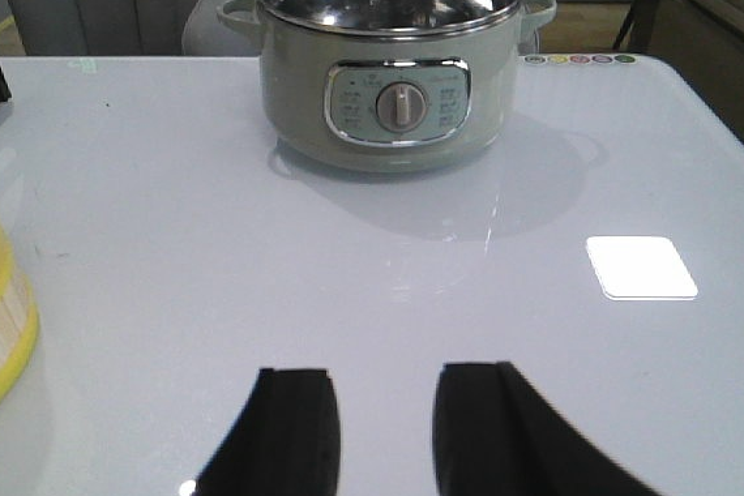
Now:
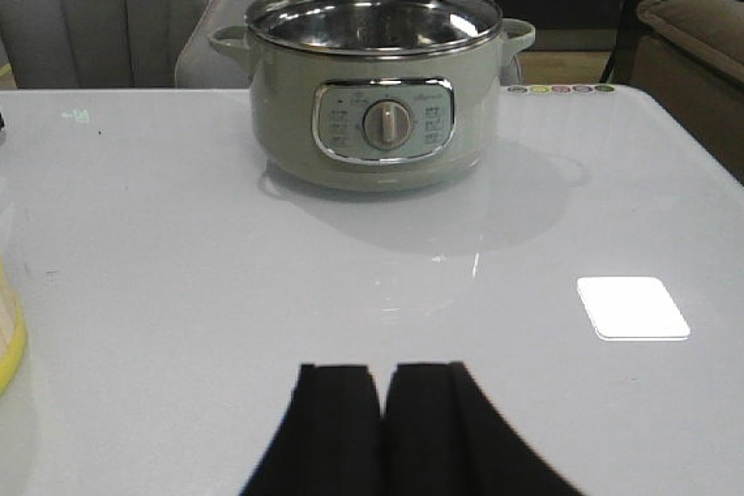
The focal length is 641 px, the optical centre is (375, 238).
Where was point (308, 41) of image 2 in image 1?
[320, 19]
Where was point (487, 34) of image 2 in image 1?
[507, 11]
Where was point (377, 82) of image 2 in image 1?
[391, 64]
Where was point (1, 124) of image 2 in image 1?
[8, 95]
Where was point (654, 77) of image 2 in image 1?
[675, 38]
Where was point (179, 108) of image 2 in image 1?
[188, 78]
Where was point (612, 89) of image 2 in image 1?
[633, 59]
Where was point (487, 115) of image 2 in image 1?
[503, 94]
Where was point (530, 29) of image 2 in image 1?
[551, 3]
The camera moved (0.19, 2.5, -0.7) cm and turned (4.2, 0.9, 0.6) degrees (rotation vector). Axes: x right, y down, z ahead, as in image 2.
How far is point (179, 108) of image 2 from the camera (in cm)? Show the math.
Same point in image 1: (188, 78)
Lens distortion: small
With the camera's turn undone = (188, 78) rotated by (-4.2, -0.9, -0.6) degrees = (179, 128)
Disparity in y = 128 - 108 = 20 px
Pixels from centre = 128 - 238 = -110 px
Depth = (focal length * move down - pixels from centre * move ahead) / disparity = (641 * 2.5 - (-110) * (-0.7)) / 20 = (1602.5 - 77) / 20 = 1525.5 / 20 = 76.3 cm
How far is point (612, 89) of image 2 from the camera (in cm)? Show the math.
Same point in image 1: (633, 59)
Lens distortion: small
With the camera's turn undone = (633, 59) rotated by (-4.2, -0.9, -0.6) degrees = (615, 107)
Disparity in y = 107 - 89 = 18 px
Pixels from centre = 107 - 238 = -131 px
Depth = (focal length * move down - pixels from centre * move ahead) / disparity = (641 * 2.5 - (-131) * (-0.7)) / 18 = (1602.5 - 91.7) / 18 = 1510.8 / 18 = 83.9 cm
